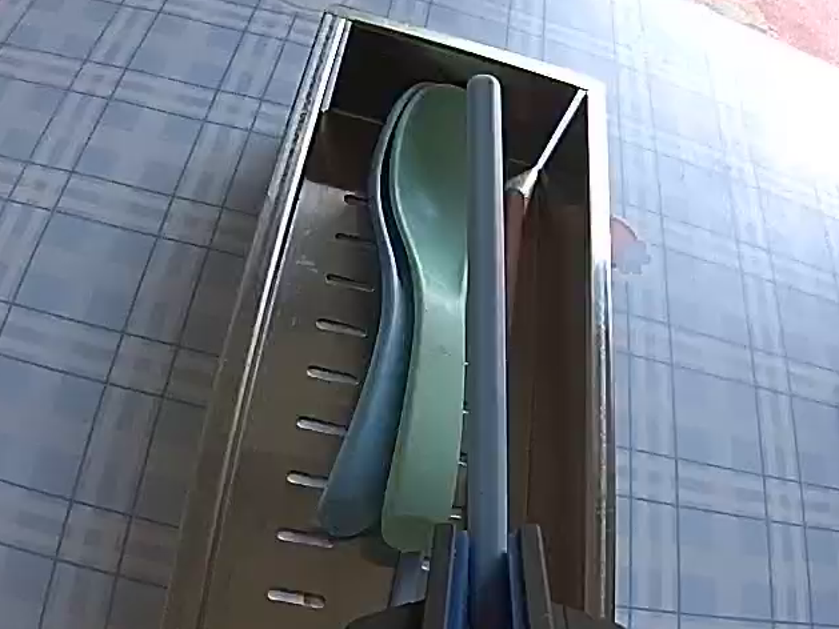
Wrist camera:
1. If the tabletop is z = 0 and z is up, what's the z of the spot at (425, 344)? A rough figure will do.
24 millimeters
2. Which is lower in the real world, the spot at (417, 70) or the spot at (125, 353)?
the spot at (125, 353)
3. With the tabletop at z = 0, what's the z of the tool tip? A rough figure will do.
82 millimeters
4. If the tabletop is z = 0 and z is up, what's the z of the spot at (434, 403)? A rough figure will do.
23 millimeters
